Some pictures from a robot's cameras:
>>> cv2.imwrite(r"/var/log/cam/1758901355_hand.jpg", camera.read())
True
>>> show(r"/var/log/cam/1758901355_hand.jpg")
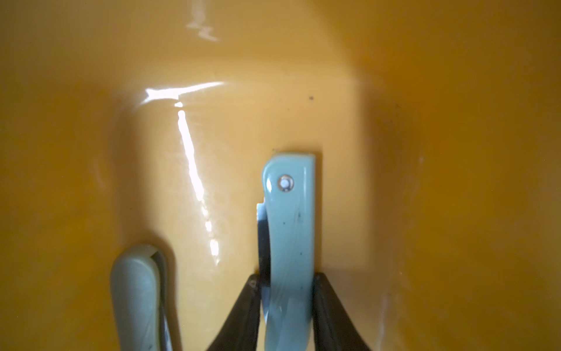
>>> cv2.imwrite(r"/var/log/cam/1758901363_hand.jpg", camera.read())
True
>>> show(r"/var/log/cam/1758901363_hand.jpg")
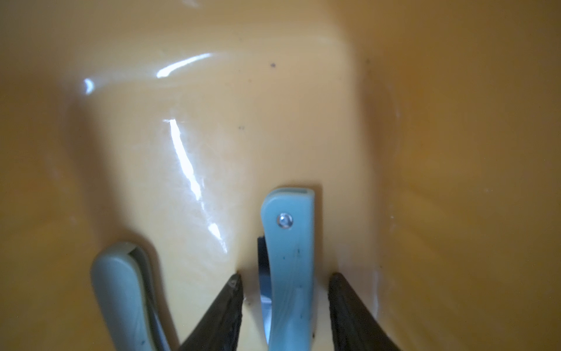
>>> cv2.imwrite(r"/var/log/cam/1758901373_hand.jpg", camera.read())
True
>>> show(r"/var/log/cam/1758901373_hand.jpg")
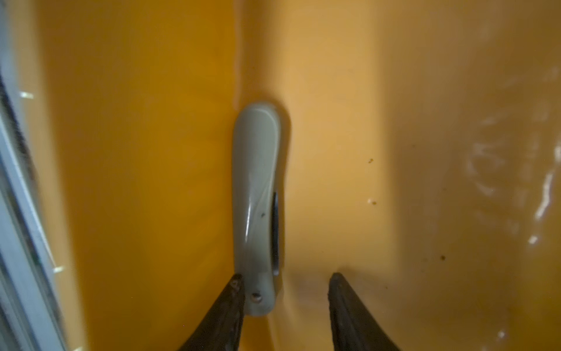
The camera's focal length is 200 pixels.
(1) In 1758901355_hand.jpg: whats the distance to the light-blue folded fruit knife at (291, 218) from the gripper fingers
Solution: about 37 millimetres
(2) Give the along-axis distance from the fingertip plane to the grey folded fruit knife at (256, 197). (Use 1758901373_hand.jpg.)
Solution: about 15 millimetres
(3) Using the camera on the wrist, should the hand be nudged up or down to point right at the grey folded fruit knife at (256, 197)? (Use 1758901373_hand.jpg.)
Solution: up
